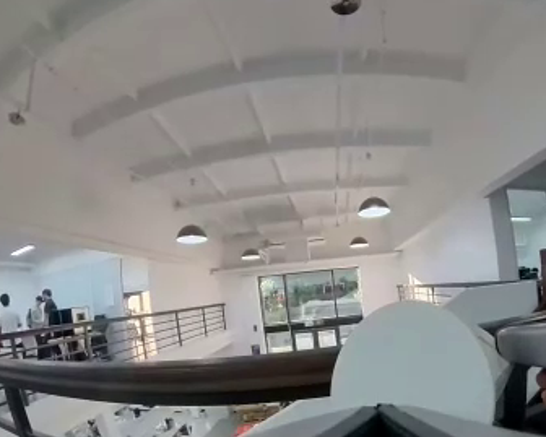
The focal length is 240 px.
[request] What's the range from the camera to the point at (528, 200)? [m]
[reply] 2.510 m
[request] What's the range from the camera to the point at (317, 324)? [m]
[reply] 5.906 m
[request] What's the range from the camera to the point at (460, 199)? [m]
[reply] 2.871 m
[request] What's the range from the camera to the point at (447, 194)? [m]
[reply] 3.236 m
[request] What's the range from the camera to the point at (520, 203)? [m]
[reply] 2.584 m
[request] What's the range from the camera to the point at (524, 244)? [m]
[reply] 2.616 m
